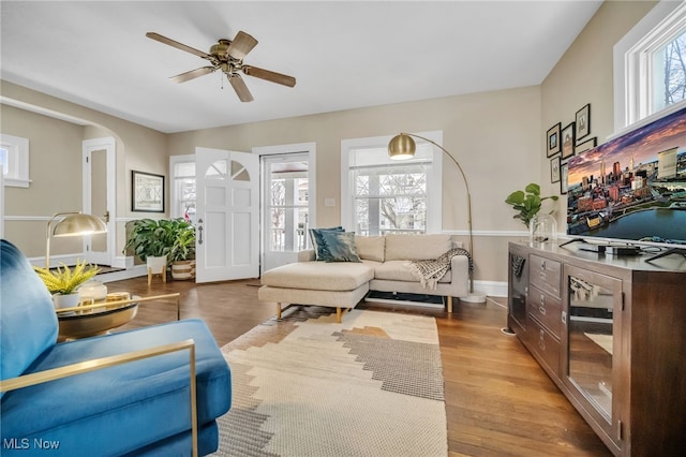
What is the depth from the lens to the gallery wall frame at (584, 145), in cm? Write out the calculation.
Edge pixels: (575, 150), (597, 141)
Physical size parallel to the image plane ≈ 21.0 cm
Apparent size = √((597 − 575)² + (150 − 141)²) = 24 px
Focal length ≈ 270 px
Distance from the camera = focal length × physical size ÷ apparent size = 270 × 21.0 ÷ 24 = 236.2 cm
